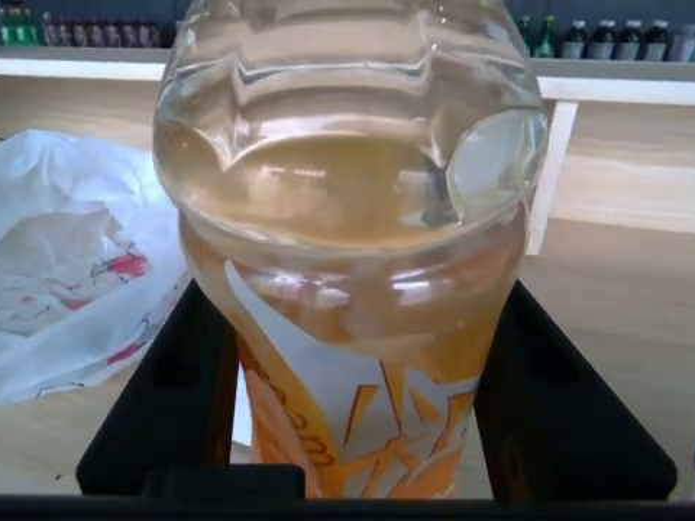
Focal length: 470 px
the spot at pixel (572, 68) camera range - 17.3 inches
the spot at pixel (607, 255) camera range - 20.5 inches
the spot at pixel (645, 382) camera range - 14.2 inches
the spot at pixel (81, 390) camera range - 12.5 inches
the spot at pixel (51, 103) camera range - 25.3 inches
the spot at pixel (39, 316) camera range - 15.1 inches
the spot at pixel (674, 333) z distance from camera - 16.3 inches
